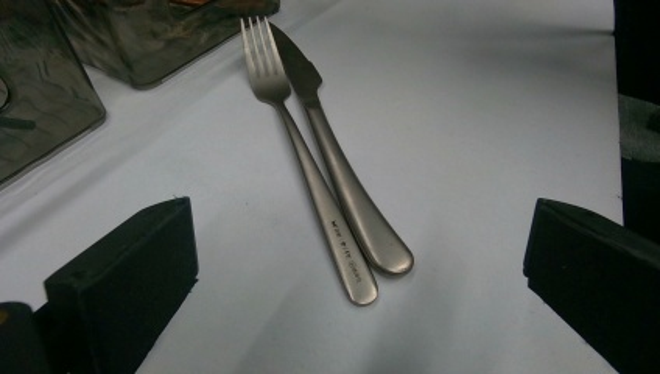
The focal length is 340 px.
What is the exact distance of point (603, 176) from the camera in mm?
190

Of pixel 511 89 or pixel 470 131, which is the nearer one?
pixel 470 131

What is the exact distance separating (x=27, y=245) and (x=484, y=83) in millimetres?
276

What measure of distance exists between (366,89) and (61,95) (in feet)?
0.553

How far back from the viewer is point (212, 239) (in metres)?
0.148

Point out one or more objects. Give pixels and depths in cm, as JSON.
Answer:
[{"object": "white table", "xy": [483, 117], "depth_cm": 21.6}, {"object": "steel fork", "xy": [299, 148], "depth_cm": 18.1}]

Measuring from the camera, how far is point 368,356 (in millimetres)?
122

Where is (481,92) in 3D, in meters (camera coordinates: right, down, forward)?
(0.105, -0.066, 0.234)

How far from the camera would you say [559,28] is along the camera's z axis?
0.304m

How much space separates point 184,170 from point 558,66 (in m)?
0.283

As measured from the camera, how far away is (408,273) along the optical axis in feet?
0.474

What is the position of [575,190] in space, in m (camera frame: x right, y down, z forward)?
(0.133, 0.002, 0.182)

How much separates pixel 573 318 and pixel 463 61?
0.756ft

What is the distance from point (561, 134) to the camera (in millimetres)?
211

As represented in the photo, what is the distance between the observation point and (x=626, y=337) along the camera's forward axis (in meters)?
0.061

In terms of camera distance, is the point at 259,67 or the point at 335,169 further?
the point at 259,67

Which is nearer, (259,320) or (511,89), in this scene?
(259,320)

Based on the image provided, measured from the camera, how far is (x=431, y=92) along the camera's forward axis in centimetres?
22.9
